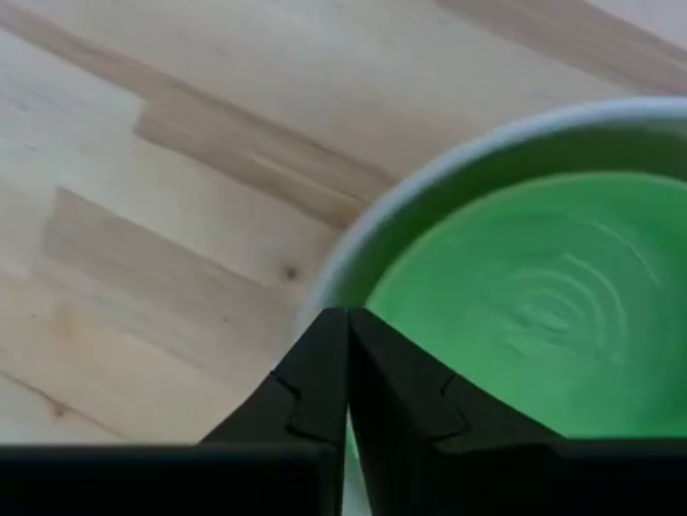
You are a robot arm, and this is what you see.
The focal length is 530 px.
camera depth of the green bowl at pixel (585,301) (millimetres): 165
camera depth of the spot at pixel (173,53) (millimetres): 175
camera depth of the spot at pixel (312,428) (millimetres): 61
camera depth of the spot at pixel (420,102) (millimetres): 175
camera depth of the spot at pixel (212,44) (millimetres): 174
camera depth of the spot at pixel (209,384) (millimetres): 205
